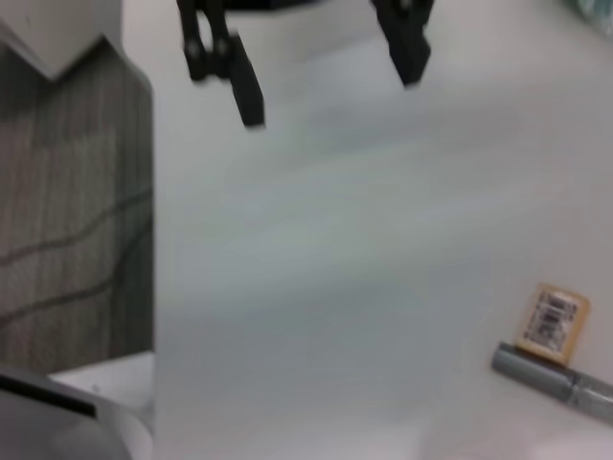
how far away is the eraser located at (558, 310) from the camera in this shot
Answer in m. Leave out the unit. 0.259
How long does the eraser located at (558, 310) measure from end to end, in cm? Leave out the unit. 3.4
